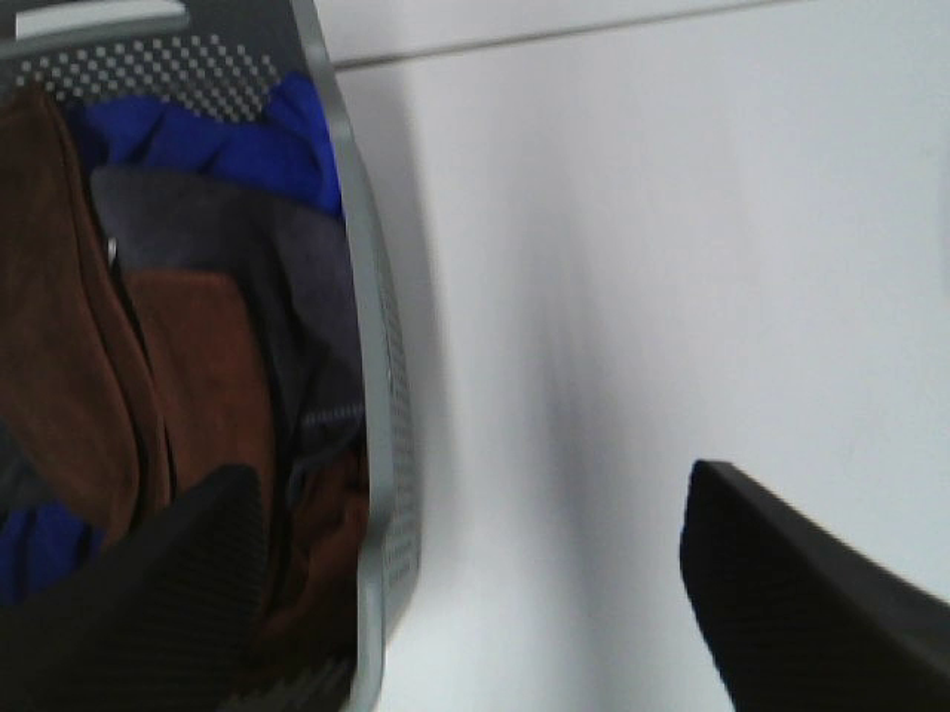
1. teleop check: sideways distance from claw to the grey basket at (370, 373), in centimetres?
left by 4.0
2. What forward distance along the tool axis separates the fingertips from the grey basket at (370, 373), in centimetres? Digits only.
17.9
